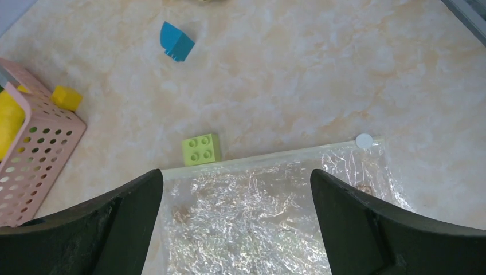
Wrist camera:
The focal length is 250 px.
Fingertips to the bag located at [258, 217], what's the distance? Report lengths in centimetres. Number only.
14.7
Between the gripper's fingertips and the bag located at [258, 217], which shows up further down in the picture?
the bag located at [258, 217]
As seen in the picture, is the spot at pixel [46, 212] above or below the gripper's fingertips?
below
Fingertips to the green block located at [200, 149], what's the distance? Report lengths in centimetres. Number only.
14.8
